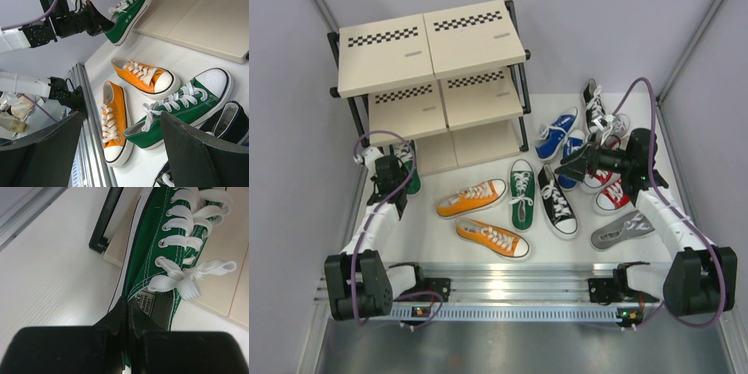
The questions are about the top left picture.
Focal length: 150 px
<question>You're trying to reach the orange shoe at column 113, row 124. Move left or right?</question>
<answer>Hmm, left.</answer>
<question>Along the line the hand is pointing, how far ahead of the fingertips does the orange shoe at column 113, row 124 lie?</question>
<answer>About 0.123 m, forward only.</answer>
